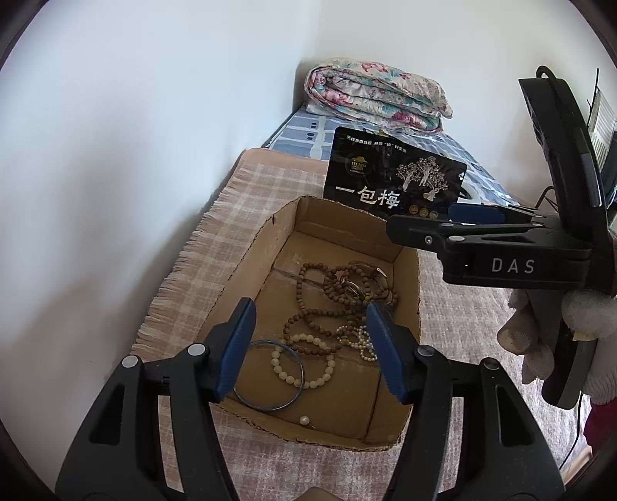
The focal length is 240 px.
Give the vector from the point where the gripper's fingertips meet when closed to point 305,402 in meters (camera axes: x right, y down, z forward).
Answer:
(-0.003, 0.112, 0.053)

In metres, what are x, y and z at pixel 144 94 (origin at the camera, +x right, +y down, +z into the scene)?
(-0.170, -0.153, 0.164)

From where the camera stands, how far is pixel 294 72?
2.769ft

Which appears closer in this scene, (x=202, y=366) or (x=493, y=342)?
(x=202, y=366)

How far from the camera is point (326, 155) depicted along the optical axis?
2.070 feet

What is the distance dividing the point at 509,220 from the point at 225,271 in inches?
12.01

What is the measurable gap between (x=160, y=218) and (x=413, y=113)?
1.186 metres

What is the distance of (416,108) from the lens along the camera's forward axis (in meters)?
0.942

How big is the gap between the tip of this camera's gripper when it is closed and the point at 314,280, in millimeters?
157

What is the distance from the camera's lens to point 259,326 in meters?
0.235

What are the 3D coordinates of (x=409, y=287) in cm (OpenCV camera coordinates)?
(11.3, 5.0, 24.8)

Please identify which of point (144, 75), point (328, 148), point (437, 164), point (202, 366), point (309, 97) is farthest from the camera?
point (309, 97)

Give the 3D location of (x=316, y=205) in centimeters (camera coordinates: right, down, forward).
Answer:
(1.0, -5.0, 31.5)

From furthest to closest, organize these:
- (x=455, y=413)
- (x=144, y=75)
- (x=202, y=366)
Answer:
1. (x=455, y=413)
2. (x=144, y=75)
3. (x=202, y=366)

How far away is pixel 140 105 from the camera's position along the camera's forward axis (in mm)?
167

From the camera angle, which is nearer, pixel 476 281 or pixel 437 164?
pixel 476 281

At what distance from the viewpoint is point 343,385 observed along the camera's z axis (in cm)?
19.9

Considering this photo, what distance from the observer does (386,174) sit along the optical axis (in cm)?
36.2

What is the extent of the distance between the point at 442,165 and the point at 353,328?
11.58 inches

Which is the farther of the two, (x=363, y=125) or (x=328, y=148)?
(x=363, y=125)

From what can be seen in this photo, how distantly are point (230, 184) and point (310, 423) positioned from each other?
40.1 cm

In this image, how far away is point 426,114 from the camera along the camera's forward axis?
0.950 meters

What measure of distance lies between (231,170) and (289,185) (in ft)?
0.446

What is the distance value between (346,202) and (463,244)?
30.8 centimetres

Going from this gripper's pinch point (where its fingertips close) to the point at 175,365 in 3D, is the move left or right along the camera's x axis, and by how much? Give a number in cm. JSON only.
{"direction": "left", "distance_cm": 4.5}

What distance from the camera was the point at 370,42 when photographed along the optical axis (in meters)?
1.066

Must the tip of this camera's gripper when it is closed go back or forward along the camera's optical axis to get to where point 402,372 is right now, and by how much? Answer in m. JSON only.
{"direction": "back", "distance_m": 0.063}
